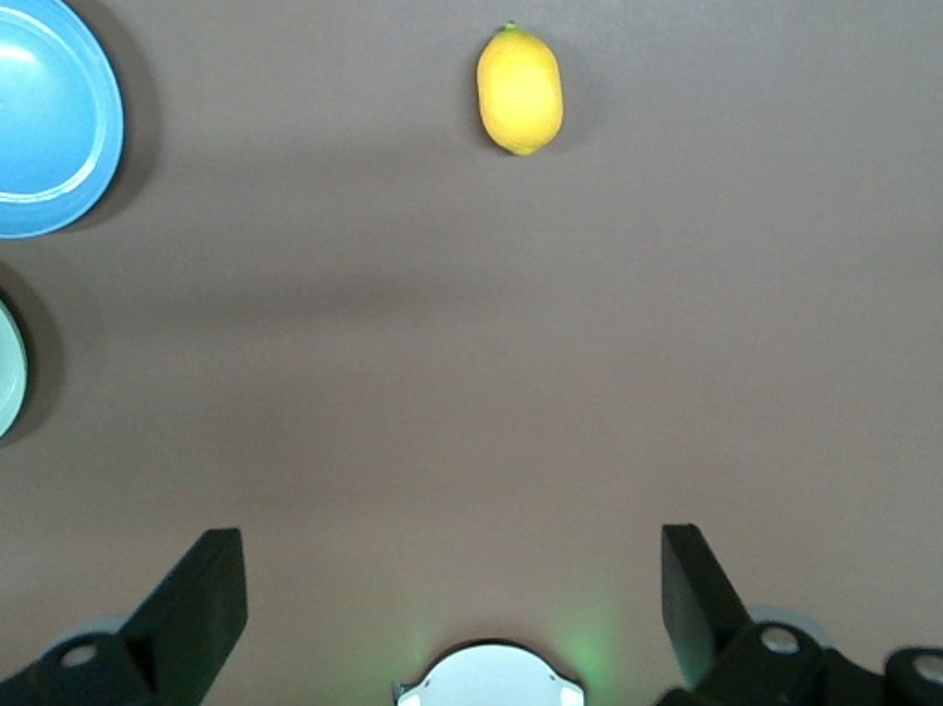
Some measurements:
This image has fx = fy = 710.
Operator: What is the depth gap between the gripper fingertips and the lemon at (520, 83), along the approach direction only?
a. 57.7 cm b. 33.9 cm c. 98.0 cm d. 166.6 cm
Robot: b
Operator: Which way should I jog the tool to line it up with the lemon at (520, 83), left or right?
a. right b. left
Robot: a
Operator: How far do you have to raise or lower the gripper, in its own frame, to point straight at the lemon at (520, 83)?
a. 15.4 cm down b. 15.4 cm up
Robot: b
